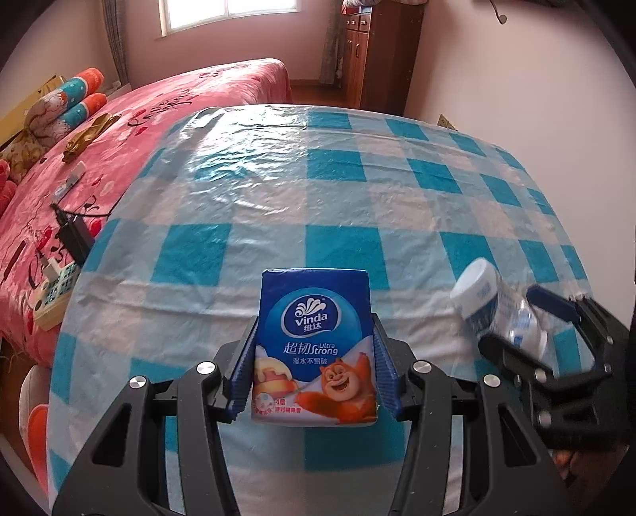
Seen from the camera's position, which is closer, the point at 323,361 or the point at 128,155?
the point at 323,361

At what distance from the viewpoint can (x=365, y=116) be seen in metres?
0.309

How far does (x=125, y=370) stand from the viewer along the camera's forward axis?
0.111 m

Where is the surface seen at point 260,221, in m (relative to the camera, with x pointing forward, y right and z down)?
(0.184, -0.042, -0.029)

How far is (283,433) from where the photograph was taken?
0.105 m

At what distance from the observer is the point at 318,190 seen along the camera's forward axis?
0.207 metres

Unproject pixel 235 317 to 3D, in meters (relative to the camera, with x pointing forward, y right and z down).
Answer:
(0.141, -0.048, 0.036)

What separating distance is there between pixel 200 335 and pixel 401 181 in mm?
220

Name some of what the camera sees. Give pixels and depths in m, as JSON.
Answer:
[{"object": "tissue pack", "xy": [314, 349], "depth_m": 0.096}, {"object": "bed", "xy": [131, 131], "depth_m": 0.543}, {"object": "checked table", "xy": [358, 191], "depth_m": 0.210}]

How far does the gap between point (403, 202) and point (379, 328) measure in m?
0.143

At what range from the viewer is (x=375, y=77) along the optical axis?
3.752 feet

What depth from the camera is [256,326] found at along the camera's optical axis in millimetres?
105

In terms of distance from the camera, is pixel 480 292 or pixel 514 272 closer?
pixel 480 292

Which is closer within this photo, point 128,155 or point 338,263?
point 338,263

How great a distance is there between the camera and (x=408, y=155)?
0.837 ft

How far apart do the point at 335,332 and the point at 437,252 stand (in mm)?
123

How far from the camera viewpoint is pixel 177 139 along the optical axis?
0.809 ft

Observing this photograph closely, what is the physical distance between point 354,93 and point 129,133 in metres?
1.445
